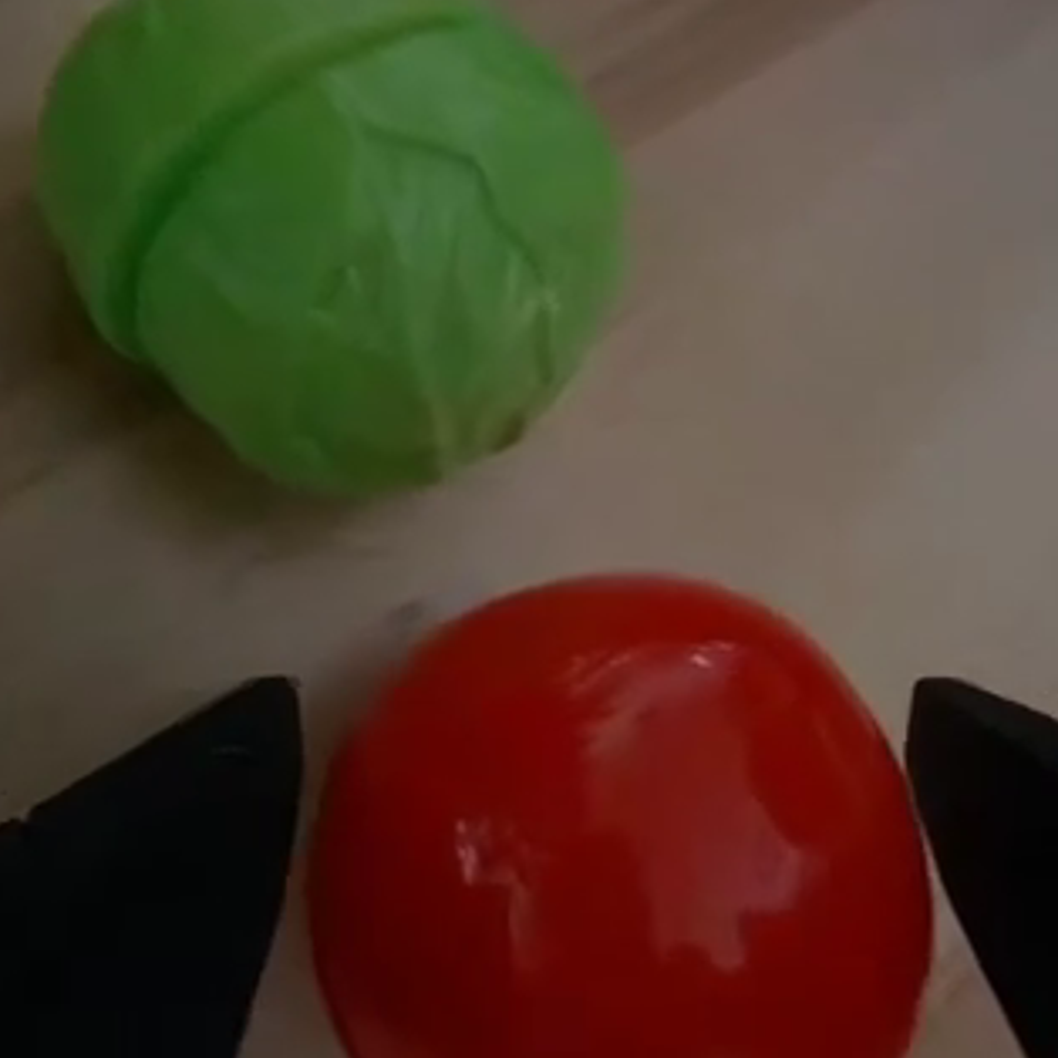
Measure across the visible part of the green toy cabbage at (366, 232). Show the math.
Actual size ≈ 5.0 cm
Opposite edges: (108, 5), (553, 397)
Size in pixels = √((553 − 108)² + (397 − 5)²) = 593 px
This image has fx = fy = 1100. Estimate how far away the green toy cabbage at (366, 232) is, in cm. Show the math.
Distance = focal length × actual size ÷ size in pixels = 1100 × 5.0 ÷ 593 = 9.3 cm
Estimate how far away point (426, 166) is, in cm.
9.1
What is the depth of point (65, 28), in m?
0.12
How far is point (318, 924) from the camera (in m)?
0.09
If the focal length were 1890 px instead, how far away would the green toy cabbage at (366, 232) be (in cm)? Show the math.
Distance = focal length × actual size ÷ size in pixels = 1890 × 5.0 ÷ 593 = 15.9 cm
